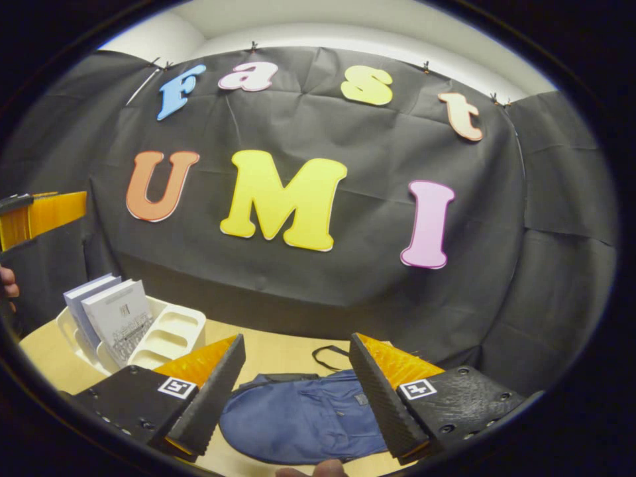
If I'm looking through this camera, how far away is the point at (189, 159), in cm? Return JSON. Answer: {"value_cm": 63.0}
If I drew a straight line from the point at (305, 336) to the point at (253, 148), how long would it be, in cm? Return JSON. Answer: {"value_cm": 74.1}
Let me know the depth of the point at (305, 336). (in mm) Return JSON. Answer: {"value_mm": 689}
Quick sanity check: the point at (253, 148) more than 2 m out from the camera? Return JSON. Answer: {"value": false}
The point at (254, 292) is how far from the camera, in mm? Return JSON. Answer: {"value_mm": 633}
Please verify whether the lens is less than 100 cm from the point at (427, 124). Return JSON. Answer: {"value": true}
